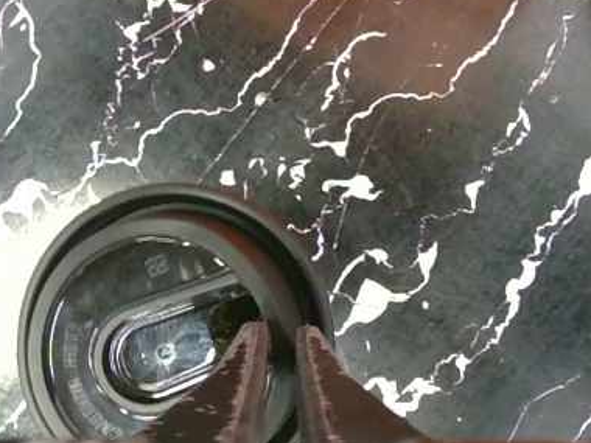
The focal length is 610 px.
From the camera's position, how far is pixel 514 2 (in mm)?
256

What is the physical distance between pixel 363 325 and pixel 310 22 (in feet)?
0.43

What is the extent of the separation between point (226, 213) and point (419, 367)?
12.9cm

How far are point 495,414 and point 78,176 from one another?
0.677ft

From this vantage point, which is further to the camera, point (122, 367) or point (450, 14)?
point (450, 14)

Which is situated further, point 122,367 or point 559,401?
point 559,401

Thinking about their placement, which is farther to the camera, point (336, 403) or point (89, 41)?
point (89, 41)

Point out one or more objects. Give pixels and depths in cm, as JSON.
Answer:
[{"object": "takeout coffee", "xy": [87, 347], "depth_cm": 15.8}]

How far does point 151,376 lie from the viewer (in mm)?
158

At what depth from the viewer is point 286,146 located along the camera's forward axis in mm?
262

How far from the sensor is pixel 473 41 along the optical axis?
25.7 cm

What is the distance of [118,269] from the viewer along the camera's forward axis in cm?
15.9

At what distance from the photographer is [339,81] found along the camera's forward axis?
0.26m

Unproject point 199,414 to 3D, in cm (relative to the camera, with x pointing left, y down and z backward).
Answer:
(1.5, 3.0, -9.2)

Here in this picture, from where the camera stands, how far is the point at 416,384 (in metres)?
0.25

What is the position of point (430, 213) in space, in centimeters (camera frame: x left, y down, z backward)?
(-5.6, -0.3, -25.6)

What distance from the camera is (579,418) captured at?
0.25 meters
